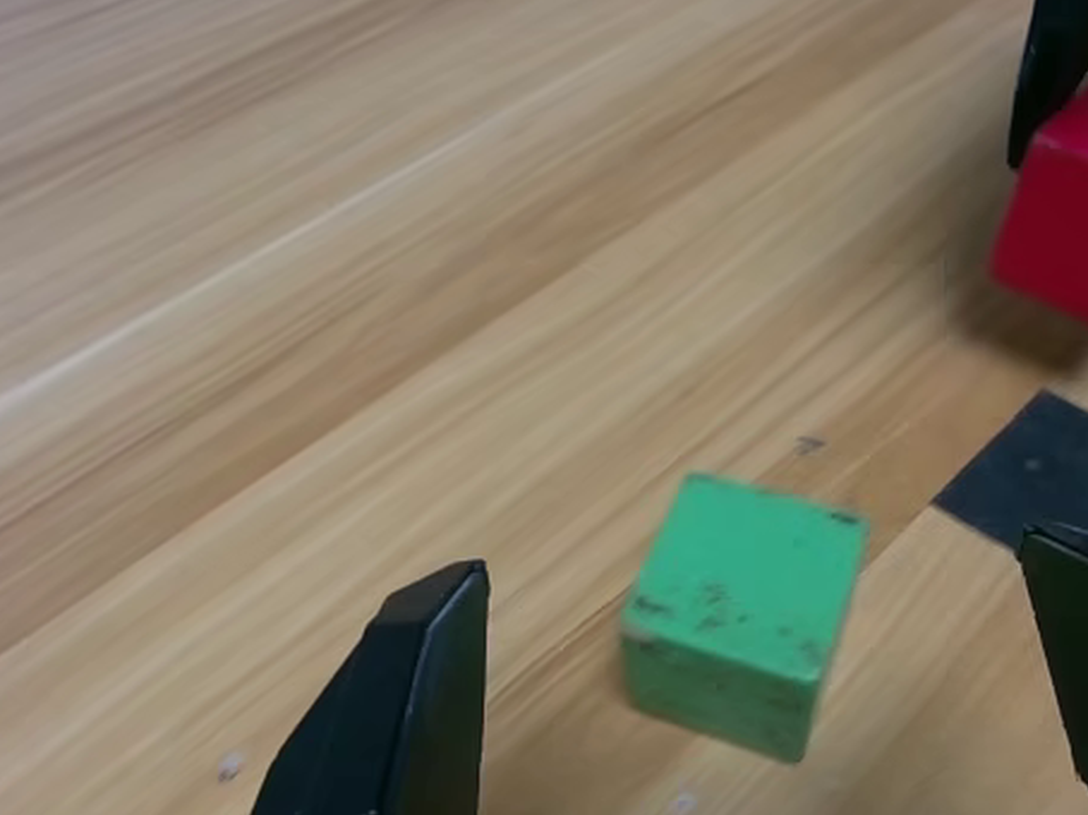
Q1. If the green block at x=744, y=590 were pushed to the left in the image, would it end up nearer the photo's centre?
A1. yes

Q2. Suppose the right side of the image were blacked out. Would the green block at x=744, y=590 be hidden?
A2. yes

